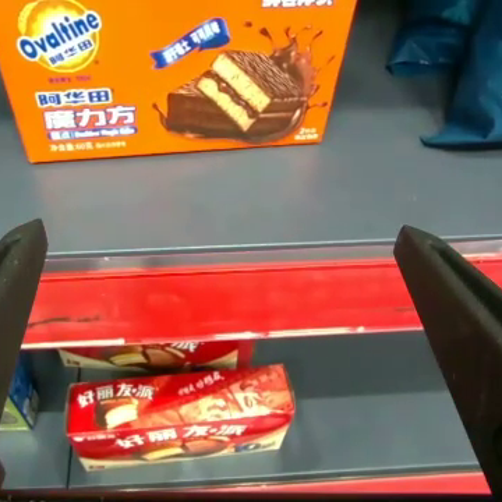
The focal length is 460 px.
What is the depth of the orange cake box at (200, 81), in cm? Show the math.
Physical size: about 17.0 cm
Opposite edges: (4, 81), (335, 81)
Size in pixels = 335 - 4 = 331 px
Depth = focal length * physical size / size in pixels = 460 * 17.0 / 331 = 23.6 cm
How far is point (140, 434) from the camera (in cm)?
46.5
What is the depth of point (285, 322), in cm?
22.7
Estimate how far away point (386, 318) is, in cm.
22.8
